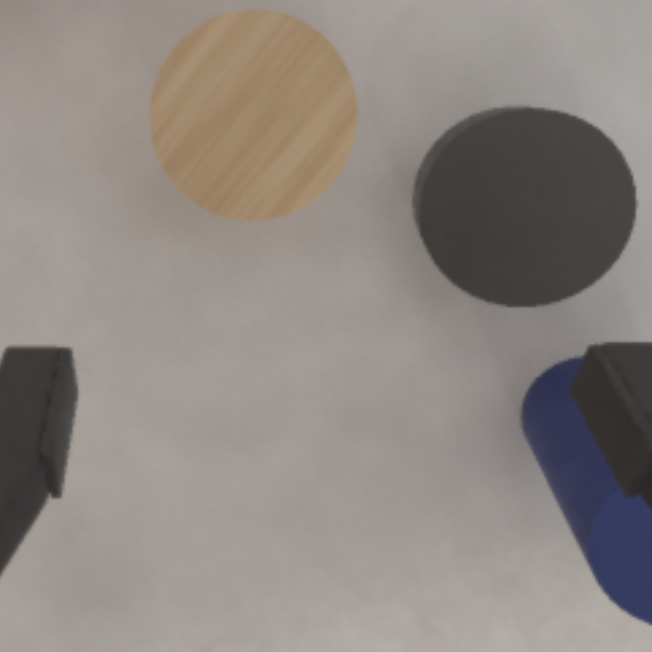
Operator: Checking: how far is pixel column 356, row 381 from the cylinder at column 254, row 114?
Robot: 0.097 m.
Operator: Who's closer to the camera, pixel column 278, row 278 or the cylinder at column 254, row 114?
Robot: The cylinder at column 254, row 114.
Operator: need distance pixel column 456, row 505 to pixel column 464, row 348
Robot: 0.053 m.
